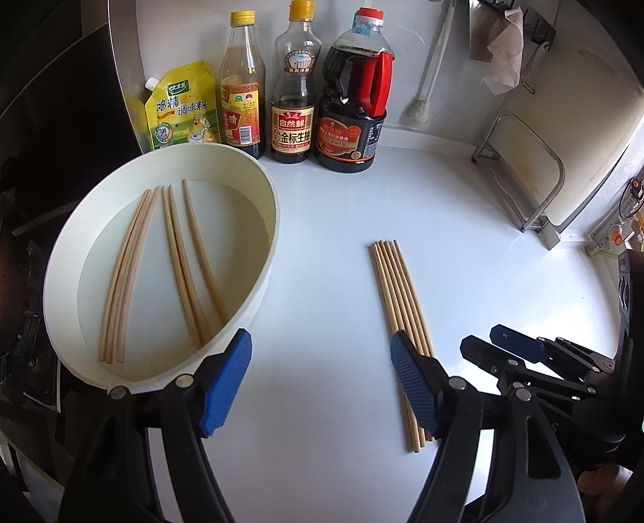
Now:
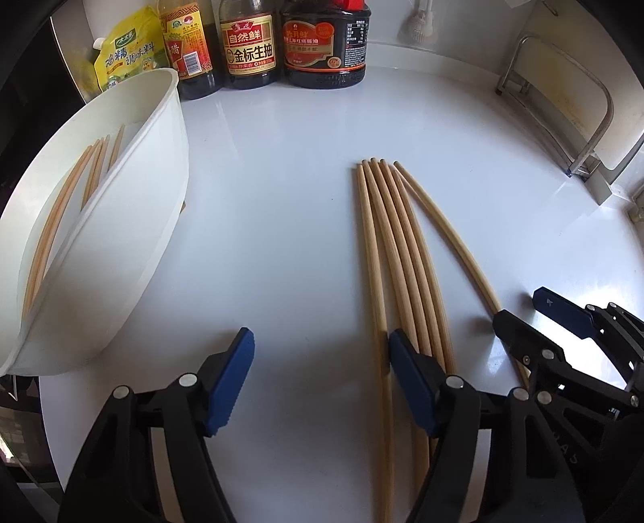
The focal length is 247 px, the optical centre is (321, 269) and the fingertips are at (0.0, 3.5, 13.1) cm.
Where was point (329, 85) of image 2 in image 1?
[348, 170]
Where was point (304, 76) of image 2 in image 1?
[331, 161]
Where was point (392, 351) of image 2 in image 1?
[394, 353]
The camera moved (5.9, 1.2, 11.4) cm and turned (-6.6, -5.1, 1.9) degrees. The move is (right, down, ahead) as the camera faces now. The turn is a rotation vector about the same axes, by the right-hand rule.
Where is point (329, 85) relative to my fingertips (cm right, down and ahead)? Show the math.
Same point in image 1: (348, 170)
Lens distortion: too large to triangulate
Depth: about 22.3 cm
Right of the camera: about 0.8 cm
Down from the camera: about -20.8 cm
From the fingertips = (right, down, depth) - fingertips = (0.8, -20.8, 22.3) - (0.0, 3.5, 13.1) = (0.8, -24.3, 9.2) cm
Is that point where the fingertips would close? no
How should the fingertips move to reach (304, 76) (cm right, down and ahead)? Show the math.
Same point in image 1: (331, 161)
Lens distortion: too large to triangulate
Depth: about 21.5 cm
Right of the camera: about -2.0 cm
Down from the camera: about -21.6 cm
From the fingertips = (right, down, depth) - fingertips = (-2.0, -21.6, 21.5) - (0.0, 3.5, 13.1) = (-2.0, -25.1, 8.4) cm
Is that point where the fingertips would close? no
